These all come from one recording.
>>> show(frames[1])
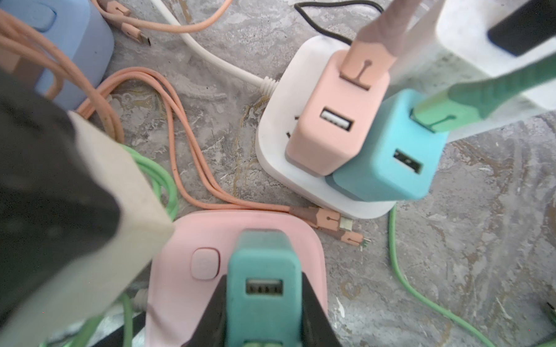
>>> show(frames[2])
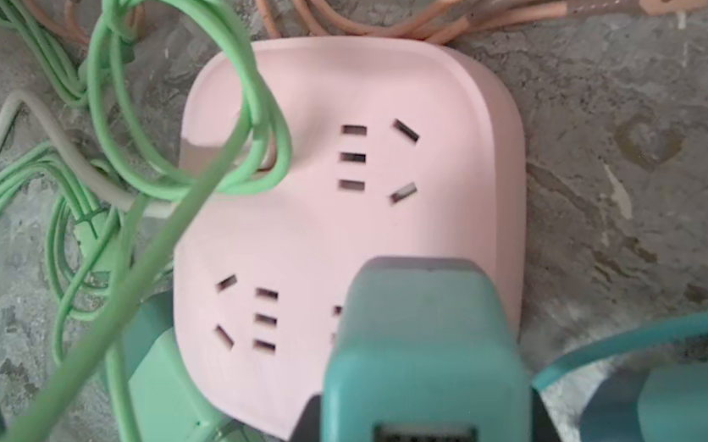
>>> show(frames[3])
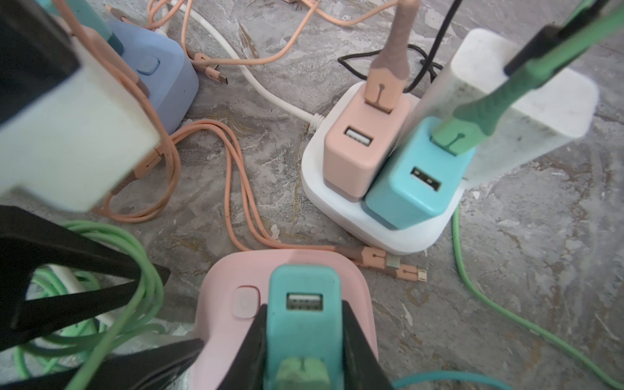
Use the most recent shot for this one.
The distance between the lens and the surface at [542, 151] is 4 inches.
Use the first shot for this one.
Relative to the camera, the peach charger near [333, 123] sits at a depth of 3 inches.
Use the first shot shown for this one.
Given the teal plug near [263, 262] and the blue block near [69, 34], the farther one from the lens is the blue block.
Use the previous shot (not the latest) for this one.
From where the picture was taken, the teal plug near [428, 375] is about 3 inches away.
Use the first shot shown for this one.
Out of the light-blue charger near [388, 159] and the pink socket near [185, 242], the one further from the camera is the pink socket.
